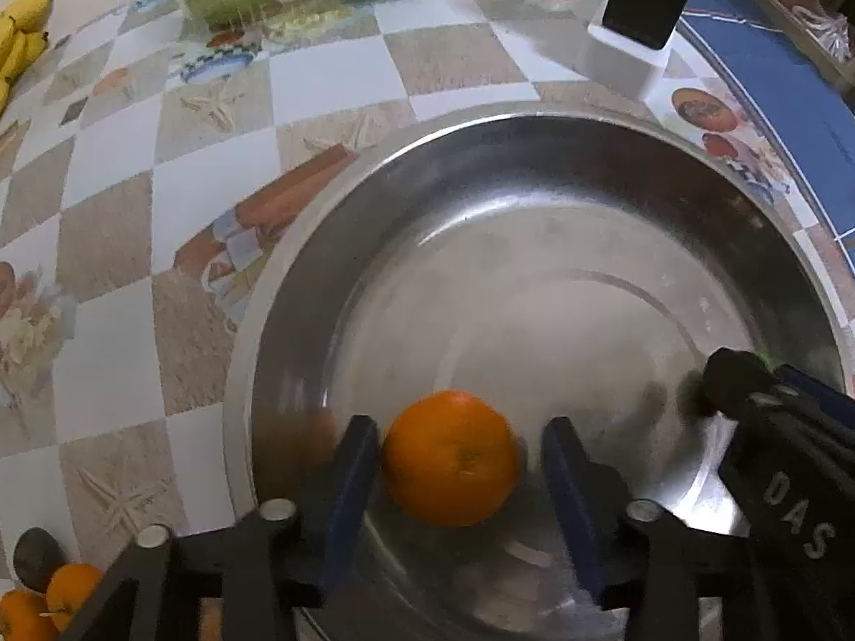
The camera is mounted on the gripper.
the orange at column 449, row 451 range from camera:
4in
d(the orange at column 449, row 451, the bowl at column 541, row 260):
4in
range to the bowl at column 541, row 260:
7in
